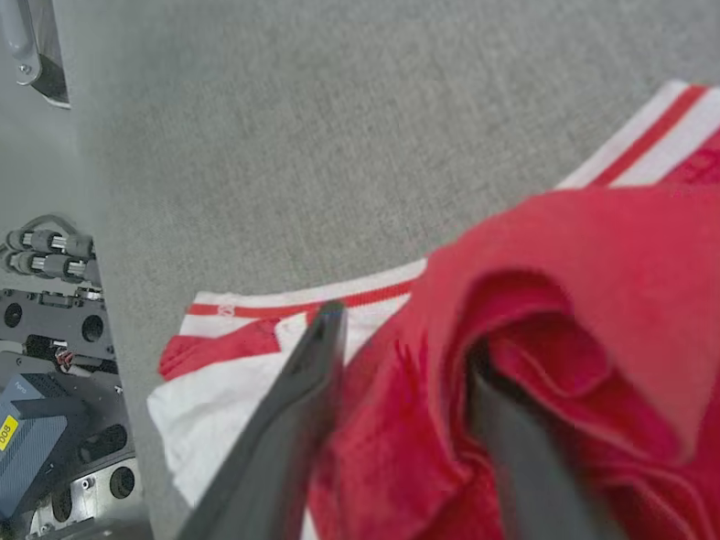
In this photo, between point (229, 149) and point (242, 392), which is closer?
point (242, 392)

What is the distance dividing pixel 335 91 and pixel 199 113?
57 mm

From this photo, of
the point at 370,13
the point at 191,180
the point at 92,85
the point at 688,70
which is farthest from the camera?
the point at 92,85

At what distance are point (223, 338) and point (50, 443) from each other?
0.395 meters

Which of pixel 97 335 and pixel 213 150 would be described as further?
pixel 97 335

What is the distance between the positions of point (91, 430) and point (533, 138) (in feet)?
1.590

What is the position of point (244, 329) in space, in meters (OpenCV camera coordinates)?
(-0.034, 0.018, 0.136)

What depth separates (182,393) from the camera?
0.135 meters

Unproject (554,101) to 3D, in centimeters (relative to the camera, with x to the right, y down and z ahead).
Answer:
(5.3, -4.6, 12.0)

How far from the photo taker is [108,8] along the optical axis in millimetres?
208

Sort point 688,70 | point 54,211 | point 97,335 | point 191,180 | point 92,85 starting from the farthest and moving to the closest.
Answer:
1. point 54,211
2. point 97,335
3. point 92,85
4. point 191,180
5. point 688,70

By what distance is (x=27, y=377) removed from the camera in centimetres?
45.2

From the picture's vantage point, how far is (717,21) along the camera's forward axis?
0.110 m

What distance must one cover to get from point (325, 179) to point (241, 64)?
60 mm

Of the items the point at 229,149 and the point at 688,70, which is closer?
the point at 688,70

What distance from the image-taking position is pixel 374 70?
0.143 meters

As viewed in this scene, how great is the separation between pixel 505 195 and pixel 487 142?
0.055 ft

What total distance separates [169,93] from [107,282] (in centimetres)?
8.0

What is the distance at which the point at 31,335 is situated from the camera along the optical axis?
1.479ft

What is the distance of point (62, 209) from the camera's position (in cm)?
70.2

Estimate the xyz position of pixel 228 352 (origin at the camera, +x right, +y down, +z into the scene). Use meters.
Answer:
(-0.038, 0.024, 0.133)

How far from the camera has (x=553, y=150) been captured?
0.385ft

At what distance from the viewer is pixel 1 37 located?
85.3 centimetres
